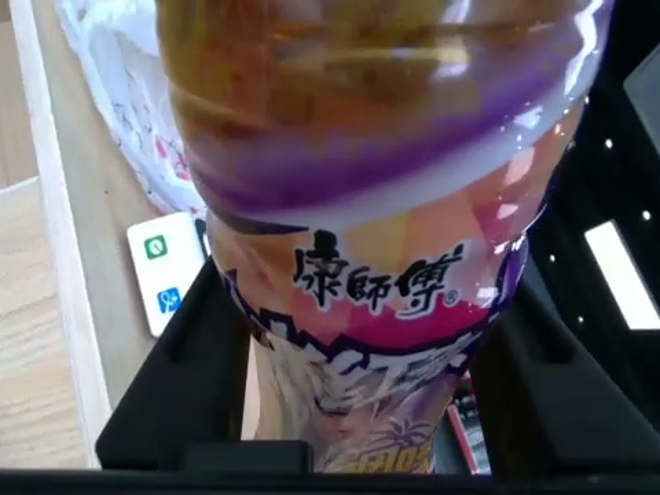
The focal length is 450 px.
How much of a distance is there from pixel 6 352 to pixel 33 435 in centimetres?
5.8

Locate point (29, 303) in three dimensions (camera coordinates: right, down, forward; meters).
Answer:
(-0.201, 0.037, 0.299)

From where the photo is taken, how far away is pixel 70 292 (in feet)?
0.966

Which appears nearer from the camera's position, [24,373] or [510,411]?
[510,411]

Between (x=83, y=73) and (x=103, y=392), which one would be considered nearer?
(x=103, y=392)

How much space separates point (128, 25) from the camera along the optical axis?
483 mm

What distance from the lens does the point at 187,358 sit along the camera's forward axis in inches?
3.26

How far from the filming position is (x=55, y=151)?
32.4cm

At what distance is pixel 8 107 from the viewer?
101.9 cm

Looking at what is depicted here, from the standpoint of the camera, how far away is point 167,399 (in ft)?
0.245

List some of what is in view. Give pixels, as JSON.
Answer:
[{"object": "bottle", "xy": [380, 208]}]

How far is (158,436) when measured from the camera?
6.9cm

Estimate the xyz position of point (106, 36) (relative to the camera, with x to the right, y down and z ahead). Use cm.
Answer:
(-23.0, -21.7, 46.0)

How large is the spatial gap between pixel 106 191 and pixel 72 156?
4.1 centimetres

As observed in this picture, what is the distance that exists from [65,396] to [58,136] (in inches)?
7.34

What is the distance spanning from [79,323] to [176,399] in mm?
255

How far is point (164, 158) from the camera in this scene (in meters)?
0.550

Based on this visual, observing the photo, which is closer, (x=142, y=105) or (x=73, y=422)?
(x=73, y=422)
